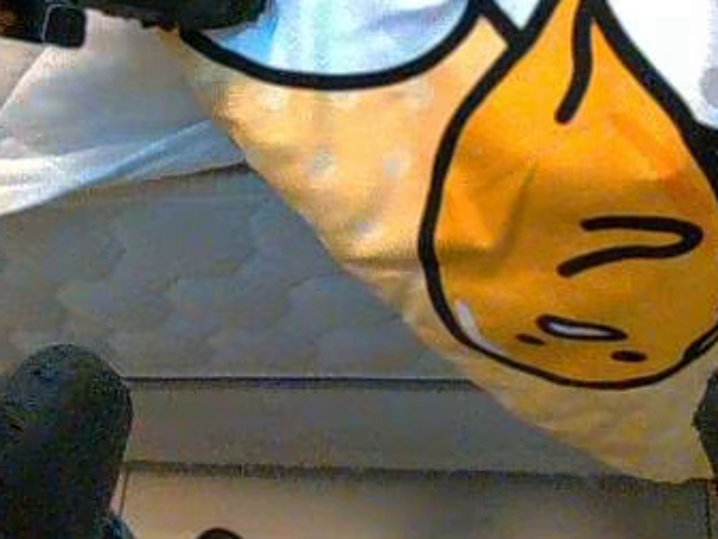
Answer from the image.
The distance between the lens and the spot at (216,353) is fifty-four centimetres.
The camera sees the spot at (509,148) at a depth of twenty-eight centimetres.
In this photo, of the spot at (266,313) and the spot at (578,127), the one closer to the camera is the spot at (578,127).
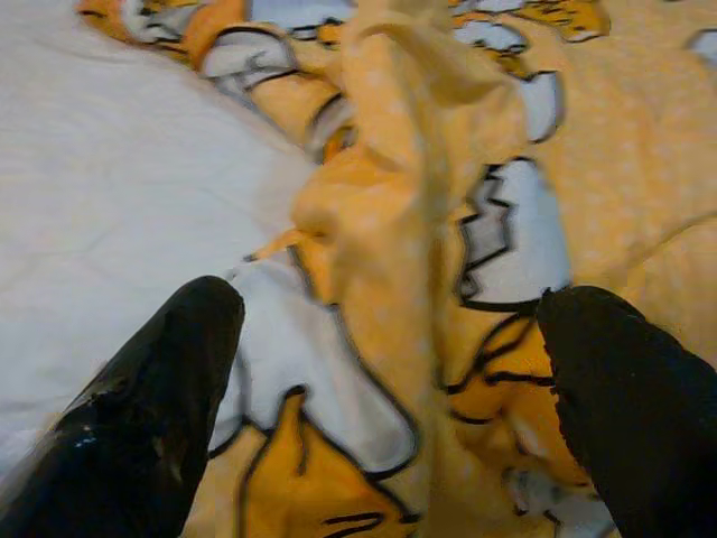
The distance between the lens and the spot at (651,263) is thirty-one centimetres.
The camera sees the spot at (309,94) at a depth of forty centimetres.
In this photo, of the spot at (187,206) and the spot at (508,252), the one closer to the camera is the spot at (508,252).
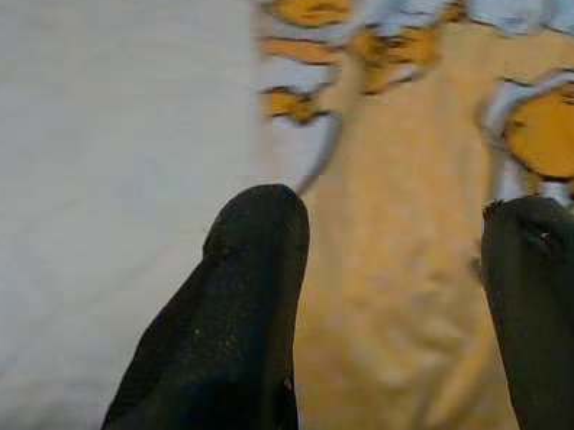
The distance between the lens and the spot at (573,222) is eight centimetres.
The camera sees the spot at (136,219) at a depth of forty-nine centimetres.
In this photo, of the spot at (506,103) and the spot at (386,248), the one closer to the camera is the spot at (386,248).
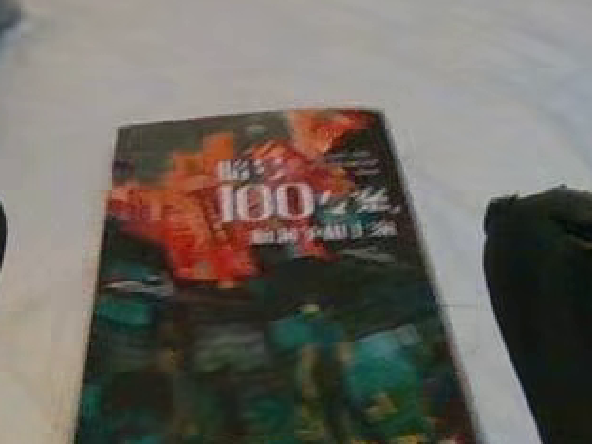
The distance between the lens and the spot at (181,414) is twenty-eight centimetres.
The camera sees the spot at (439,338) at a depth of thirty-one centimetres.
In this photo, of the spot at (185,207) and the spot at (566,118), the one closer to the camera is the spot at (185,207).
